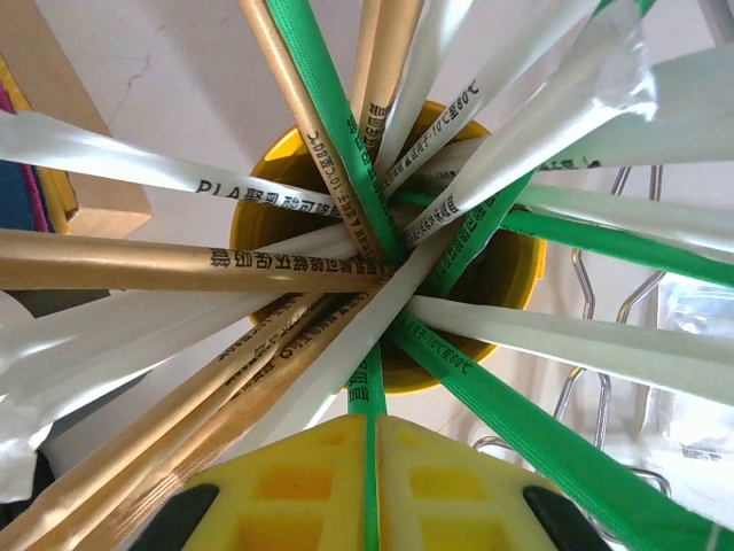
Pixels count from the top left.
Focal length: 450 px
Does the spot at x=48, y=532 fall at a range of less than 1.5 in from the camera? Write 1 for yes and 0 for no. 0
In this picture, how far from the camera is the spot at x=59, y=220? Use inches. 8 in
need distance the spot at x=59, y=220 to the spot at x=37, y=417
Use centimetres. 16 cm
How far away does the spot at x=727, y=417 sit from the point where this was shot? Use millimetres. 228 mm
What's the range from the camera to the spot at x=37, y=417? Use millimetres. 91 mm
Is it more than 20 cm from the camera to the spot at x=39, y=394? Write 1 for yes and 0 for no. 0
